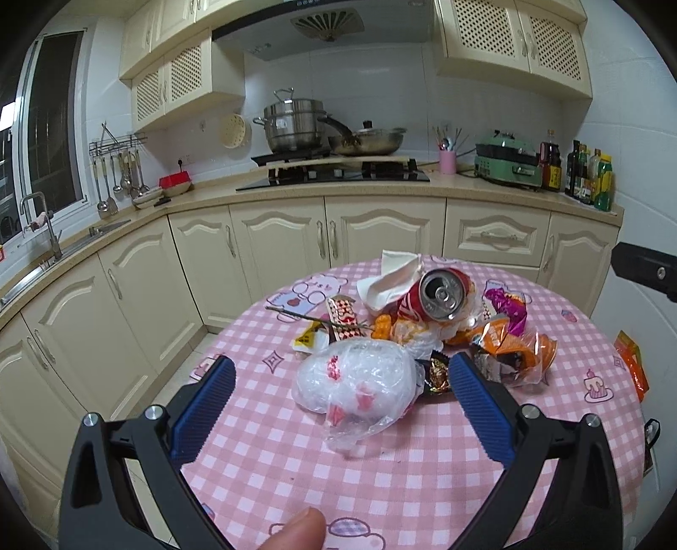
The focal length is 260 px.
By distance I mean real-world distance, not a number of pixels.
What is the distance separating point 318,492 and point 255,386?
131 mm

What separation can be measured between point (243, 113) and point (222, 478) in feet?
5.466

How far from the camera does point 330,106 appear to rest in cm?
113.8

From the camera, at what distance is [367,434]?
0.610ft

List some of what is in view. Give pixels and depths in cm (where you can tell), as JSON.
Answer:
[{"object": "crumpled clear plastic bag", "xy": [356, 381]}, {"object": "thin skewer", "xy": [313, 319]}, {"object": "round pink-checked table", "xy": [423, 487], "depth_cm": 14.4}, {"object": "white paper napkin", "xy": [389, 275], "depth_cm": 30.4}, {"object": "red can", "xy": [436, 296], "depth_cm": 24.7}, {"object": "dark gold-foil wrapper", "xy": [438, 375], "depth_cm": 22.5}]

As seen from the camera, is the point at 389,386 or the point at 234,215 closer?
the point at 389,386

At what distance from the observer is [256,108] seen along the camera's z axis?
3.959 ft

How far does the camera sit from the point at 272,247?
3.236 ft

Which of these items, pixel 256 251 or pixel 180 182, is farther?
pixel 180 182

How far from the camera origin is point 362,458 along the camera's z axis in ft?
0.571

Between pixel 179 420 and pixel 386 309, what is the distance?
0.266m

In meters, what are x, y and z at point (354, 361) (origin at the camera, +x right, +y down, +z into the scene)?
(0.012, 0.067, 0.217)

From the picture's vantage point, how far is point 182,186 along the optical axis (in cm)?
141.8

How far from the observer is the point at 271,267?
103.5cm

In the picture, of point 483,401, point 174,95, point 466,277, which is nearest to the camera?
point 483,401

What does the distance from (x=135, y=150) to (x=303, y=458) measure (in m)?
1.947

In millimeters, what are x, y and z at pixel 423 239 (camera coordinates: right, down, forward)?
(278, -147, 838)

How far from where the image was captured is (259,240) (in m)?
0.984
